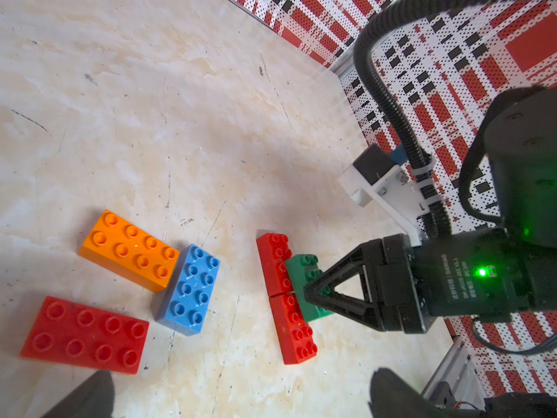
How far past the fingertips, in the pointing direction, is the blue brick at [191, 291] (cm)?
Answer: 10.4cm
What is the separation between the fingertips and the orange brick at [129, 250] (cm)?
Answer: 13.3cm
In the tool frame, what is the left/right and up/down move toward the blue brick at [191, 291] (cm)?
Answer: Left 3.8cm and down 4.3cm
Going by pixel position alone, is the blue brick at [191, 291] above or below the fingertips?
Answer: Above
